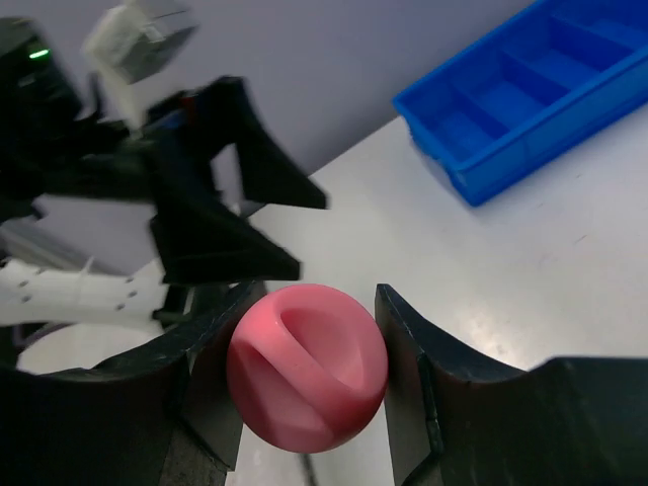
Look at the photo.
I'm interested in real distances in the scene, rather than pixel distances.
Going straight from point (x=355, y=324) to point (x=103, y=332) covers 80 centimetres.
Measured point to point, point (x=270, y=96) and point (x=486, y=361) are 65 centimetres apart.
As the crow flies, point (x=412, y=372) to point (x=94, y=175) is 26 centimetres.
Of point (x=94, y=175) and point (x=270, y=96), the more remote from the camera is point (x=270, y=96).
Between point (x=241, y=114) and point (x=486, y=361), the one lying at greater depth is point (x=241, y=114).
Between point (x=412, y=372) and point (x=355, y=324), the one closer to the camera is point (x=412, y=372).
